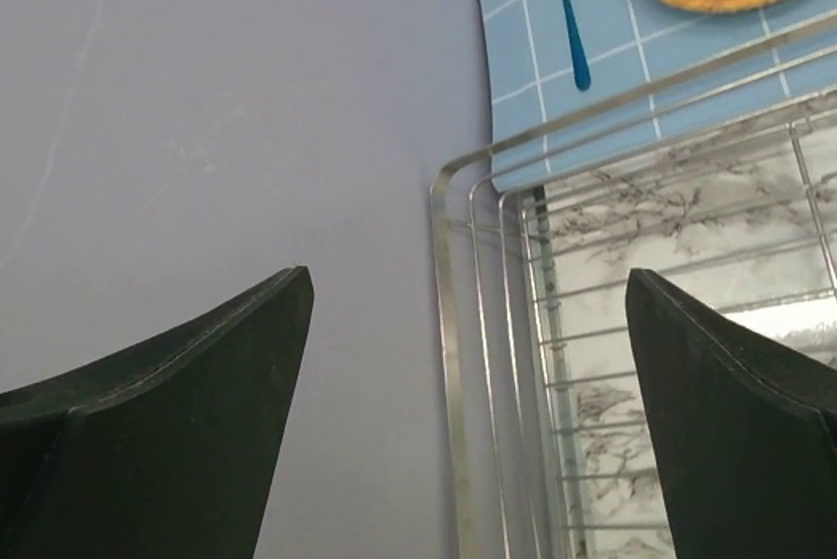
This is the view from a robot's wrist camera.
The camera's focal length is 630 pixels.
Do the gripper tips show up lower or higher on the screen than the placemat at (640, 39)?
lower
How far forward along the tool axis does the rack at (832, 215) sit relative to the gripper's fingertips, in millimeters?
roughly 149 mm
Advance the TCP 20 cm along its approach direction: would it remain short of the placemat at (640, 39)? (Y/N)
Y
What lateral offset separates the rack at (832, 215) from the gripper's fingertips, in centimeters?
20.5 cm to the right
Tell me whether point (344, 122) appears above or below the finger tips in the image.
above
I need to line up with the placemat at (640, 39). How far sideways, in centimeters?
11.3 cm to the right
